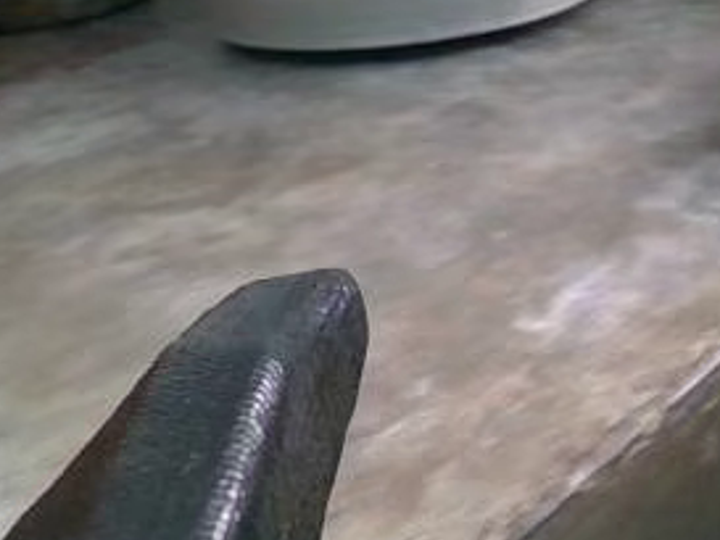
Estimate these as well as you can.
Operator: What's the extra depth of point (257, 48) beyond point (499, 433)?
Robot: Around 274mm deeper.
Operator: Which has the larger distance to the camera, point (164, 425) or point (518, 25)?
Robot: Point (518, 25) is the more distant one.
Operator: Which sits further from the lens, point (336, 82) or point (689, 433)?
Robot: Farther: point (336, 82)
